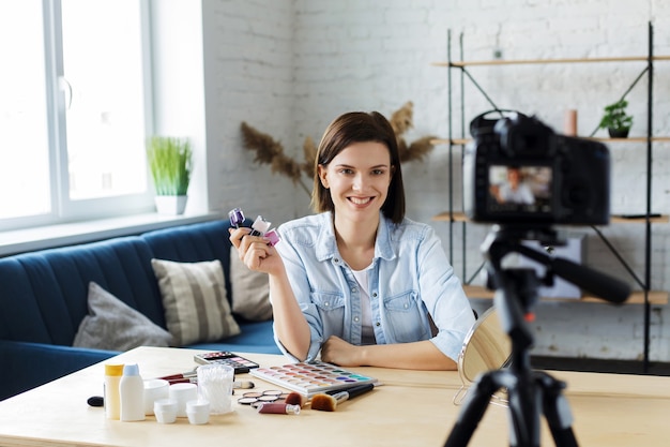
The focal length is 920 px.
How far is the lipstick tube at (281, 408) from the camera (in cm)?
178.0
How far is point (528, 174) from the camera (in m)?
1.16
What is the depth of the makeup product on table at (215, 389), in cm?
178.8
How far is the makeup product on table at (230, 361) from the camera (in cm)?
218.4
